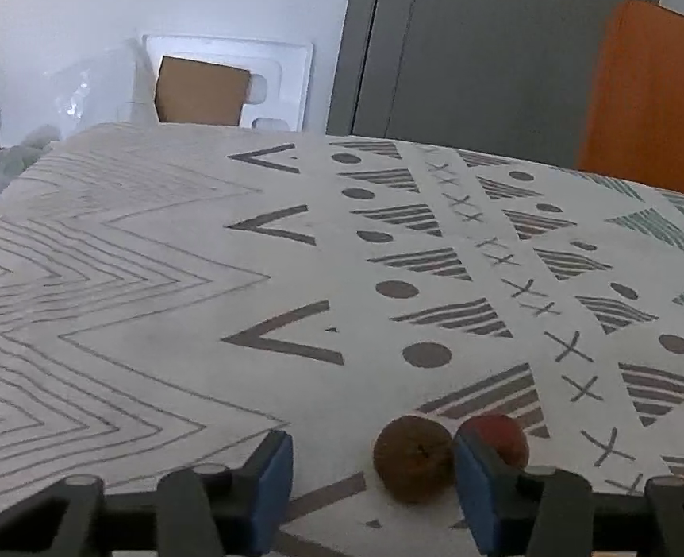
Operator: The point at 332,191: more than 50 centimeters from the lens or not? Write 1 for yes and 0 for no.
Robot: 0
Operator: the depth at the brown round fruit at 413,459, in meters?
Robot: 0.165 meters
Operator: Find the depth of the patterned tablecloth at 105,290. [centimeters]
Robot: 23.3 centimeters
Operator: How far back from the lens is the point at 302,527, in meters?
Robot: 0.156 meters
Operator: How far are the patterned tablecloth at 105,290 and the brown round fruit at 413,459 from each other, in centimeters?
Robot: 14.5 centimeters
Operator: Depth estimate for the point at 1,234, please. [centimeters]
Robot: 25.8 centimeters
